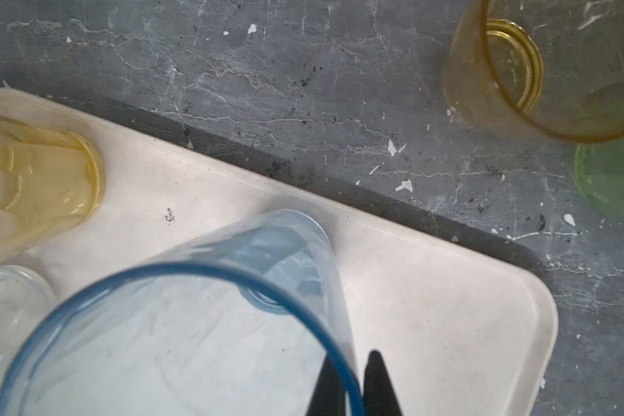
Input: Along the tool's pointing axis, how far past the tip is the tray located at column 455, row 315 (cm)? A rough figure will do.
Output: About 10 cm
Input: Does the extended centerline of the gripper come within 5 cm of the tray? True or false?
Output: False
